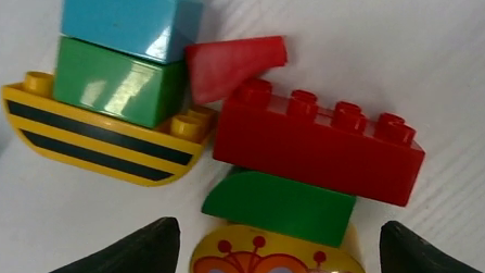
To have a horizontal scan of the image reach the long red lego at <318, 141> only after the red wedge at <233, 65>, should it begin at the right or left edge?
Left
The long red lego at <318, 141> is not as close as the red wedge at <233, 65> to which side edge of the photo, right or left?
Left
